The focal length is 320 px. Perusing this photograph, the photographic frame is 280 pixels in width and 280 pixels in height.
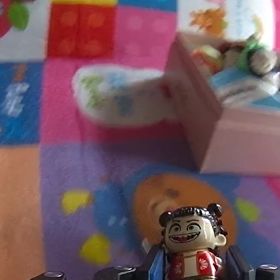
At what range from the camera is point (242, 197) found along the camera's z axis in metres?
0.255

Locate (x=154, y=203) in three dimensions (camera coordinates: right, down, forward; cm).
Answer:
(1.0, 4.7, 23.6)

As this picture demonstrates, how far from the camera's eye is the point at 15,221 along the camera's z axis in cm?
20.3

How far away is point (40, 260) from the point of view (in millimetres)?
182

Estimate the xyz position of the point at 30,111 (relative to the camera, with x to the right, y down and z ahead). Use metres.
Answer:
(-0.111, -0.030, 0.311)

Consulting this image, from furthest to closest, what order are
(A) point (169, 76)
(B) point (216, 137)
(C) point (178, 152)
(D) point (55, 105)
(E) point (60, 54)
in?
(E) point (60, 54) → (A) point (169, 76) → (D) point (55, 105) → (C) point (178, 152) → (B) point (216, 137)

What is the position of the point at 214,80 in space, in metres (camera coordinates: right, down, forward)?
(0.075, -0.062, 0.321)

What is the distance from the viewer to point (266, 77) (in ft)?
0.986

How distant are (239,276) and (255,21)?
53.2 cm

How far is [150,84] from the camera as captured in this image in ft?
1.303

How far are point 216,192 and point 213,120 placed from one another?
0.195 feet

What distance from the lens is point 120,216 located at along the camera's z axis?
22.0cm

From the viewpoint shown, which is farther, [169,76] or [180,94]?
[169,76]

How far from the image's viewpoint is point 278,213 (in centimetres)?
24.3

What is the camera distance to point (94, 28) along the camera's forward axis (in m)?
0.446

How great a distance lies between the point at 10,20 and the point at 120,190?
1.046 ft

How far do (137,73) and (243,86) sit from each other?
0.165m

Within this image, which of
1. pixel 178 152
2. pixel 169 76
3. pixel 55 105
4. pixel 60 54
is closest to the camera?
pixel 178 152

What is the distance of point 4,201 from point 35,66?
233mm

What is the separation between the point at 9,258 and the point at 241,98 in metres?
0.229

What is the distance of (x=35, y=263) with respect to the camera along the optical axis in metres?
0.179

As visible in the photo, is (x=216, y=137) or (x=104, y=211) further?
(x=216, y=137)

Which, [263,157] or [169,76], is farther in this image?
[169,76]
